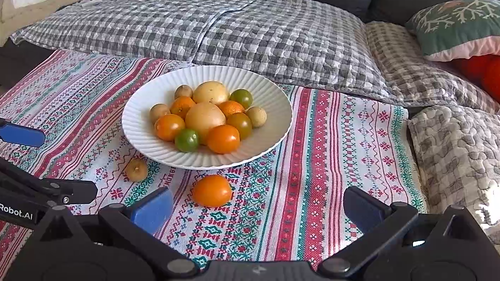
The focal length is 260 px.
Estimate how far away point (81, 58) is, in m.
0.491
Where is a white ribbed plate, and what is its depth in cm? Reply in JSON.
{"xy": [269, 96], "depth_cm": 36.2}
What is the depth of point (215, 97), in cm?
33.5
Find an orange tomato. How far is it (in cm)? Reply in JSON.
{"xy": [211, 191], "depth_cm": 24.5}
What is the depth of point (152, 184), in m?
0.270
